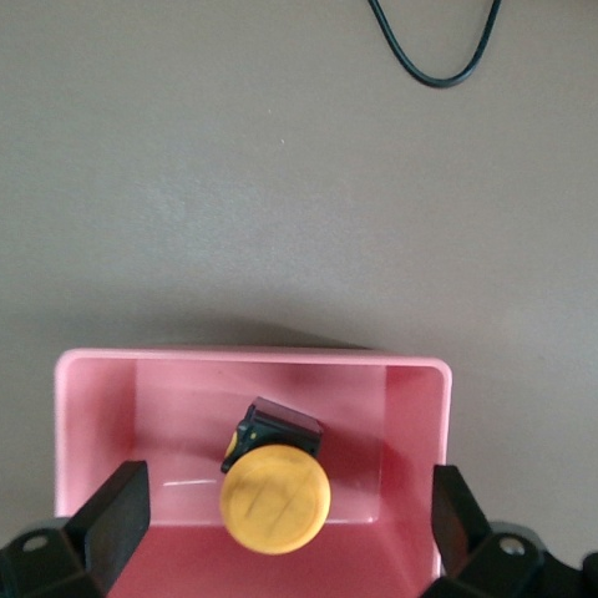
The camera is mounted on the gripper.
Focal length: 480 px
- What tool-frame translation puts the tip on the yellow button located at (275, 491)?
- left by 0.007 m / down by 0.007 m / forward by 0.003 m
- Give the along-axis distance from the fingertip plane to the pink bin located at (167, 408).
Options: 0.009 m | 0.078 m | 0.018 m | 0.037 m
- 0.078 m
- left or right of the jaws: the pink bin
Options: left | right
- left
